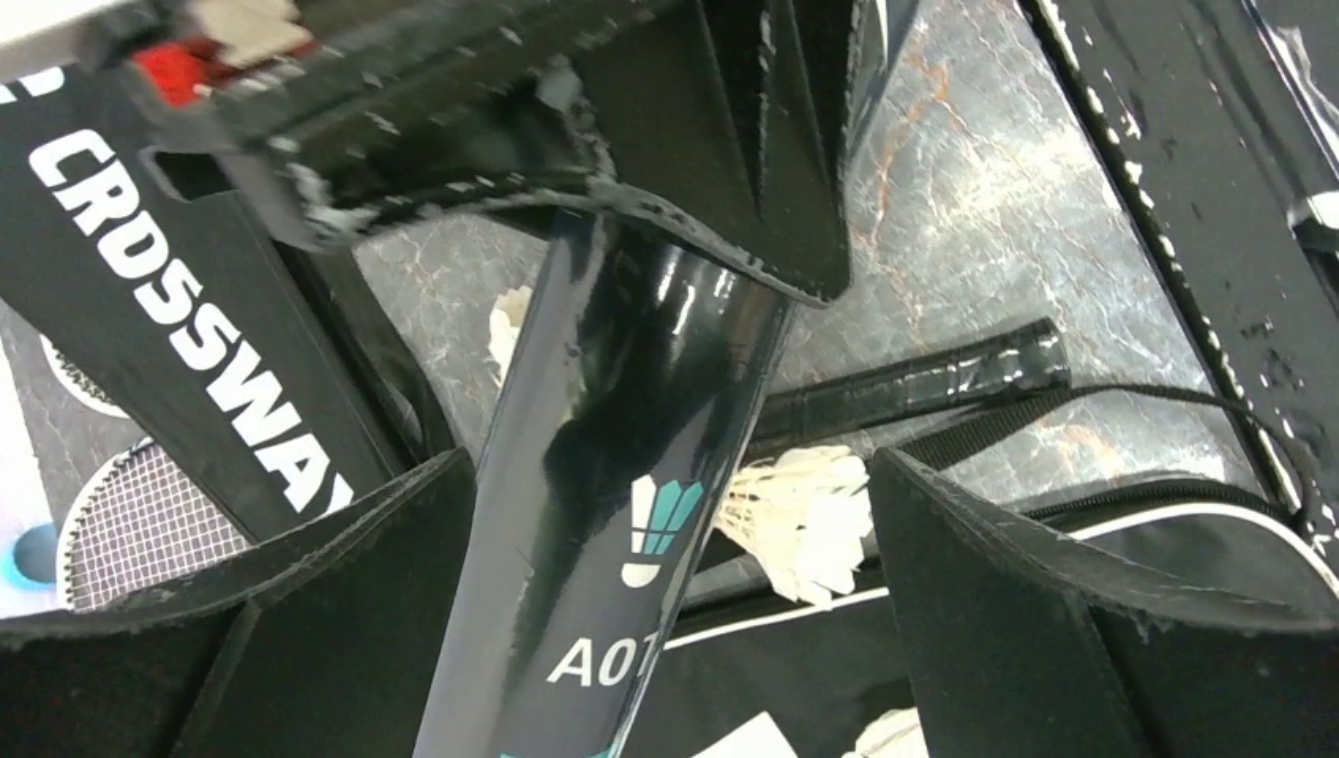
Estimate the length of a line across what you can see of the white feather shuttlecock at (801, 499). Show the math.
Physical size ≈ 6.2 cm
Edges: (774, 589), (818, 448)
Apparent size = √((818 − 774)² + (589 − 448)²) = 148 px
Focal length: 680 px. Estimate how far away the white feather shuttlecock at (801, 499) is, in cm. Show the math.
Depth = focal length × physical size / apparent size = 680 × 6.2 / 148 = 28.5 cm
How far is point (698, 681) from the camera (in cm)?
32.4
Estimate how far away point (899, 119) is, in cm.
30.5
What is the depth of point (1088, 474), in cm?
28.2
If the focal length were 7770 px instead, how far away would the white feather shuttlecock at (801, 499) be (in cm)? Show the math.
Depth = focal length × physical size / apparent size = 7770 × 6.2 / 148 = 325.5 cm
